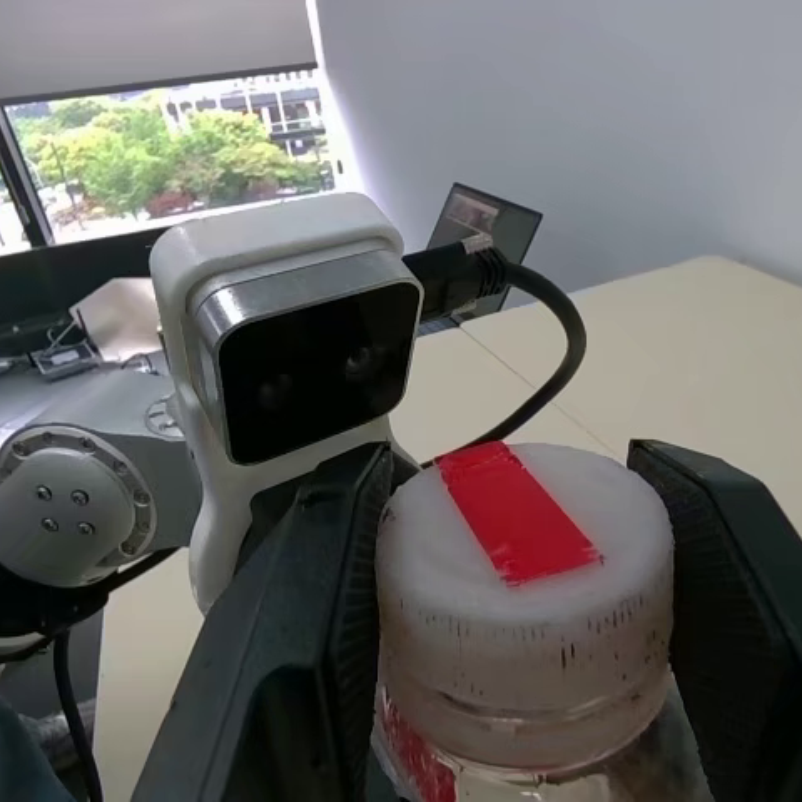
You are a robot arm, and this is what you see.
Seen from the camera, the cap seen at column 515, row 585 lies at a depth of 0.07 m.
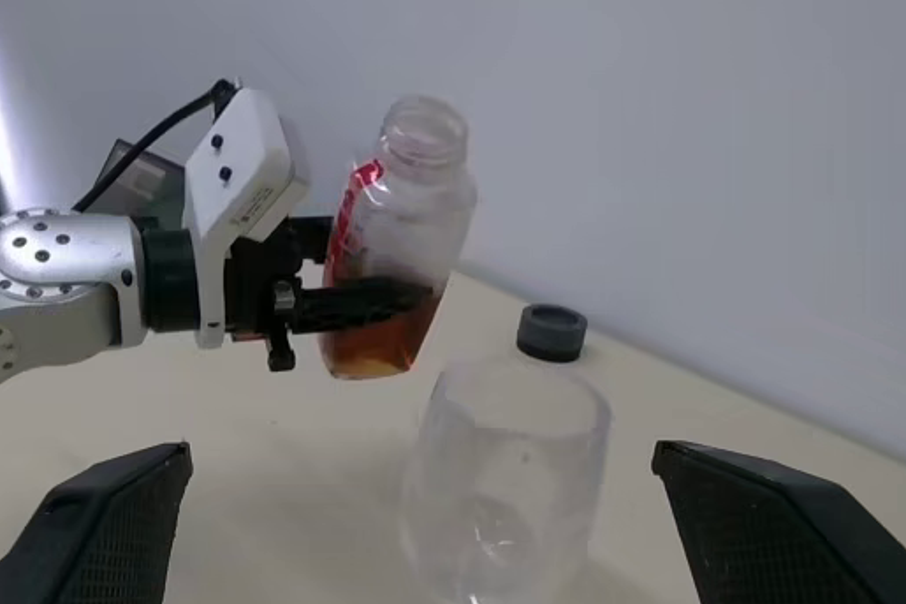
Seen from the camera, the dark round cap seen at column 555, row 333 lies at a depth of 0.62 m.
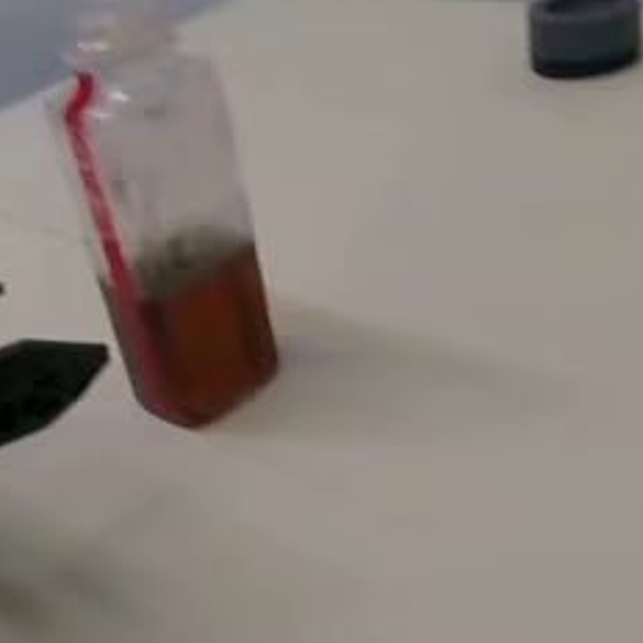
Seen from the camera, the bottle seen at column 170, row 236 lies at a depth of 0.37 m.
